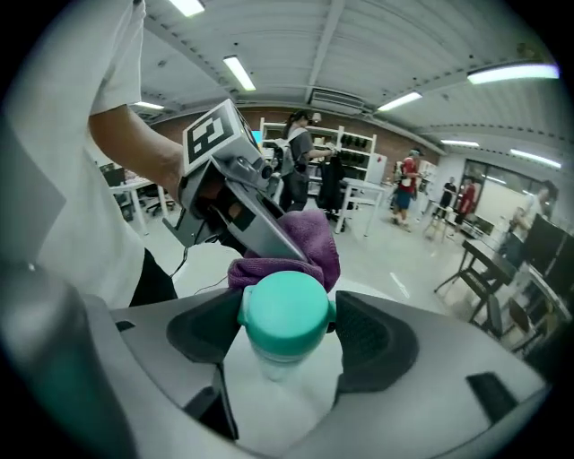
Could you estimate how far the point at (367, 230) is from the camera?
192.8 centimetres.
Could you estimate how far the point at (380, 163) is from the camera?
331.1 centimetres.
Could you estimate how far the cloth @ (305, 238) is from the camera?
13.5 centimetres.
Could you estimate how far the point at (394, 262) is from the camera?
142.2 centimetres.
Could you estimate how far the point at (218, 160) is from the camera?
10.2 centimetres.
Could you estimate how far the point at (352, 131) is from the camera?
336.9 centimetres.
